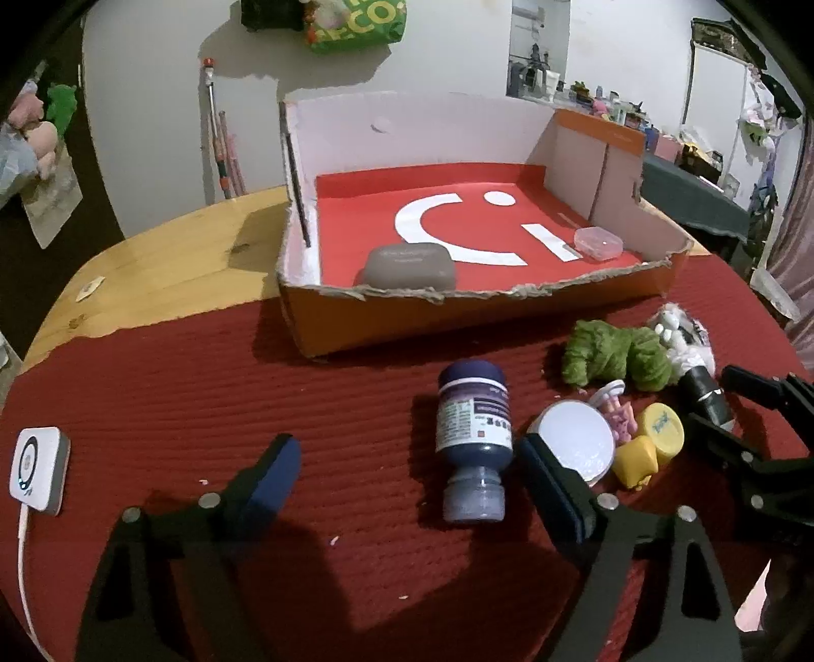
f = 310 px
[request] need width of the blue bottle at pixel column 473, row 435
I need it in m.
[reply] 0.026
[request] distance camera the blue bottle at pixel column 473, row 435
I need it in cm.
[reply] 10.0
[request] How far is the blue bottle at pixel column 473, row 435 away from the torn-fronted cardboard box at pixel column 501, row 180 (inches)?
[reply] 11.5
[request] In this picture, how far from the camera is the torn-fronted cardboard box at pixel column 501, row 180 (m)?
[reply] 0.287
